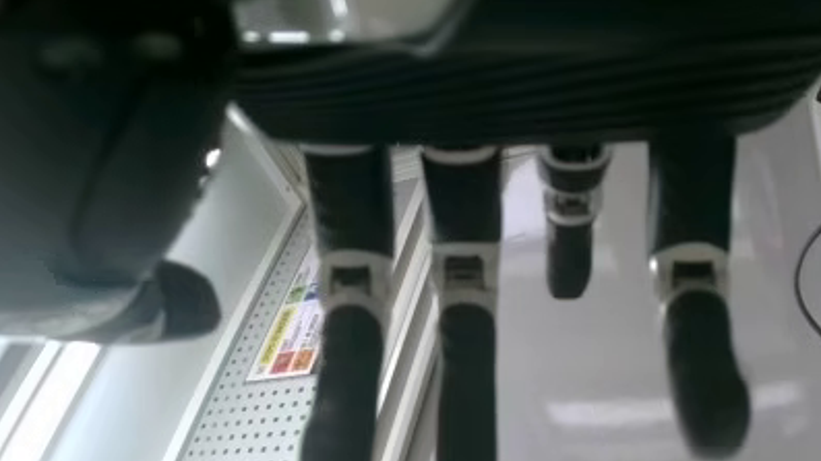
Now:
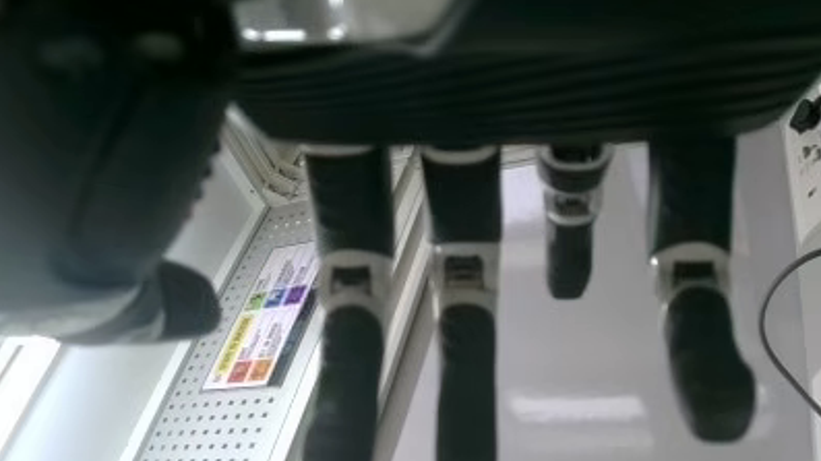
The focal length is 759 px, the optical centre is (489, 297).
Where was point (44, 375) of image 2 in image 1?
[87, 375]
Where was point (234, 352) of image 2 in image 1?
[276, 344]
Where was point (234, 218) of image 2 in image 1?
[271, 214]
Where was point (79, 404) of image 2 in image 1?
[124, 397]
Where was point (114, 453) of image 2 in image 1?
[160, 446]
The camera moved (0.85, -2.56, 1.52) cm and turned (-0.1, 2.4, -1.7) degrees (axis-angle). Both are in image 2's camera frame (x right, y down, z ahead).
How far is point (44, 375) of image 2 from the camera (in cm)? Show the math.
In image 1: (87, 375)
Lens distortion: too large to triangulate
Depth by eye ≈ 92.3 cm
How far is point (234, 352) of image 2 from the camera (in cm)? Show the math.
In image 1: (276, 344)
Lens distortion: too large to triangulate
Depth by eye ≈ 114.5 cm
